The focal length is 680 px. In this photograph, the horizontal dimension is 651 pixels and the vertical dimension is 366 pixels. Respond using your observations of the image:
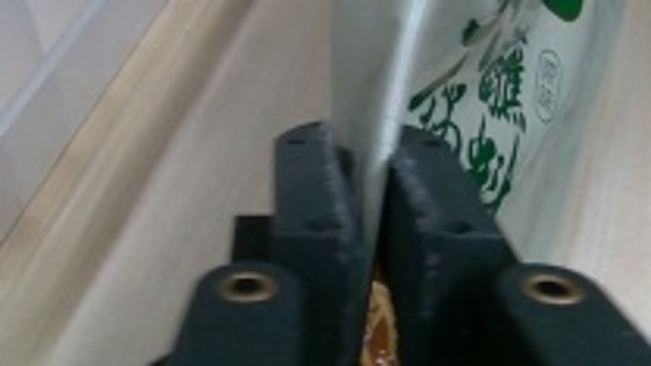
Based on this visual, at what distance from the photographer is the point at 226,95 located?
0.233 meters

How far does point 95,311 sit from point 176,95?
8.0cm

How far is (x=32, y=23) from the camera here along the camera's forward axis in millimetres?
234

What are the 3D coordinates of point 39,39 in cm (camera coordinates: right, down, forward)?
(-10.1, -5.0, 23.1)

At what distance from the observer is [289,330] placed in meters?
0.067

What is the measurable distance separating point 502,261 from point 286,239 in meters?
0.025

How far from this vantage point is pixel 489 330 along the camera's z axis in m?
0.077

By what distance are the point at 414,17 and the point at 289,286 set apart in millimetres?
49

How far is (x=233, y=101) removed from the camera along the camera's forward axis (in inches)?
9.16

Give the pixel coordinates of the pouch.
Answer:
(464, 57)

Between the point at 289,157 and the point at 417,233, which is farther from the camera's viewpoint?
the point at 289,157

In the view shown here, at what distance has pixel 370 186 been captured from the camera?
0.102 metres

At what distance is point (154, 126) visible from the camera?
222 mm

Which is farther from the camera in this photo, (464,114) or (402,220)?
(464,114)

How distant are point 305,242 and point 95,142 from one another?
0.503 feet

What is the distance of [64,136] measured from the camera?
20.2 cm

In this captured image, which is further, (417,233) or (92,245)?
(92,245)

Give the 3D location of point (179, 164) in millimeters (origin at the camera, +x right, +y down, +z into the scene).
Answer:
(-47, -6, 216)
